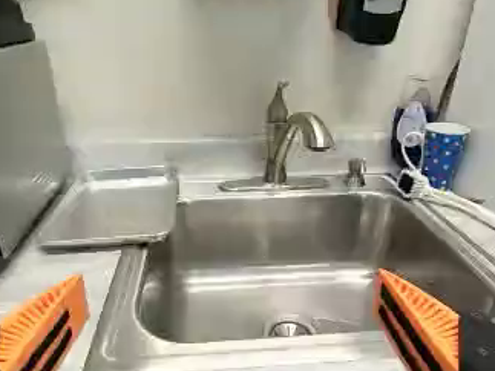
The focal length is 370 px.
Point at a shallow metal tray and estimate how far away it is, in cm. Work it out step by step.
Position in the image: (112, 206)
Endpoints: (52, 211), (175, 205)
Size in pixels = √((175 - 52)² + (211 - 205)²) = 123 px
Physical size ≈ 23.9 cm
Distance = focal length · physical size / size in pixels = 370 · 23.9 / 123 = 71.9 cm
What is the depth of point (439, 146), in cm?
78.7
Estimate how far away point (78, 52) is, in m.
0.796
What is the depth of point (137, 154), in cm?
89.6
